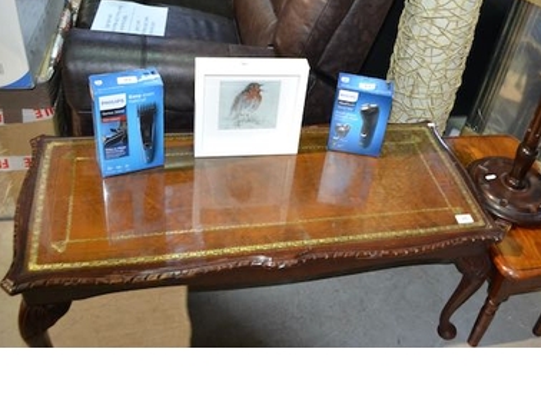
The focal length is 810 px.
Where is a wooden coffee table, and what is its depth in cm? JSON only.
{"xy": [242, 219], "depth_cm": 171.6}
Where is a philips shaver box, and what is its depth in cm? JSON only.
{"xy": [128, 120], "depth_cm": 170.2}
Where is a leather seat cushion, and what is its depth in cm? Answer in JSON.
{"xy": [178, 2], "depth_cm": 264.7}
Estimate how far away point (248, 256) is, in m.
1.64
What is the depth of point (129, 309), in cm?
208.6
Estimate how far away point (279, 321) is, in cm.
210.6
